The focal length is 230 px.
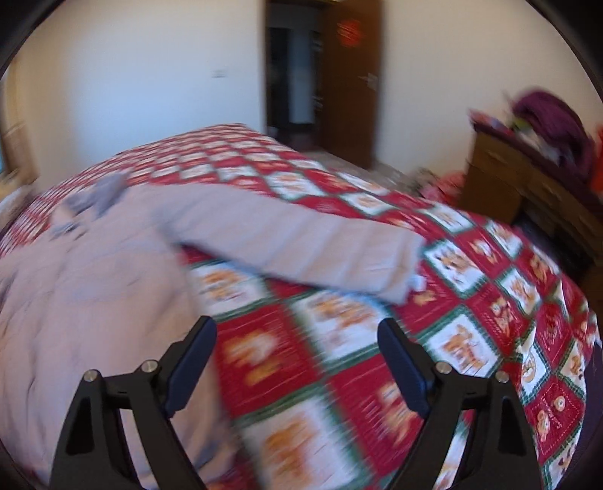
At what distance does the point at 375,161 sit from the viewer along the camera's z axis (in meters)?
2.105

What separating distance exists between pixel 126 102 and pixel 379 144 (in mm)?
2465

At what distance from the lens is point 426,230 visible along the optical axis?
13.40 inches

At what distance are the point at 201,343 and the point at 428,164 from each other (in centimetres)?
203.8

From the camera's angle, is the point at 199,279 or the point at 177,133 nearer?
the point at 199,279

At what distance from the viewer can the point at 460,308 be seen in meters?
0.229

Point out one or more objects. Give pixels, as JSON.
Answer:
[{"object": "wooden dresser", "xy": [528, 181]}]

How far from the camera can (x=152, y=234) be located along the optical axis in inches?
11.00

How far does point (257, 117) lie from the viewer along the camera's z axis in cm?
207.4

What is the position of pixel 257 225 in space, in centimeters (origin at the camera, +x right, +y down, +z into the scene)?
(-5.1, -4.3, 31.4)

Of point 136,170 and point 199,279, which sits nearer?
point 199,279

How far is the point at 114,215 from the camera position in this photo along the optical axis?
0.318 meters

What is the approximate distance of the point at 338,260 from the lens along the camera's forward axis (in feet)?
0.822

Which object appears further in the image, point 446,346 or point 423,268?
point 423,268

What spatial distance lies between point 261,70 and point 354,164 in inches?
56.75

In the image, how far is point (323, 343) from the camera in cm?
20.6

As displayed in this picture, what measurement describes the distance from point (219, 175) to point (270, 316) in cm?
41.9

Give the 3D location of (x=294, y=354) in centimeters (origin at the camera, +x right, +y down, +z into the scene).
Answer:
(0.0, 8.8, 19.7)
